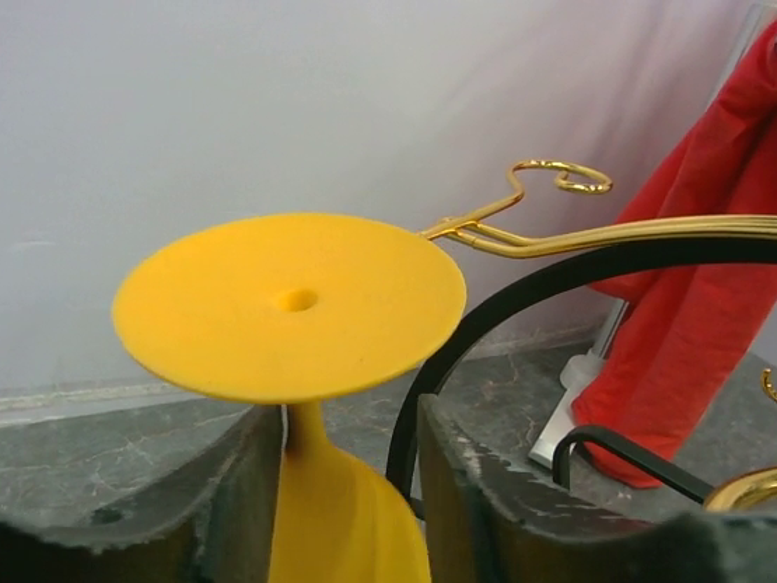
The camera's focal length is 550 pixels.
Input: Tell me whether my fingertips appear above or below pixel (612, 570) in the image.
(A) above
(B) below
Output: (A)
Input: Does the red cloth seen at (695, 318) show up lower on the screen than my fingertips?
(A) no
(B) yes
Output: (A)
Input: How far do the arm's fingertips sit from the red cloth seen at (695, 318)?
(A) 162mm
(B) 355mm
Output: (B)
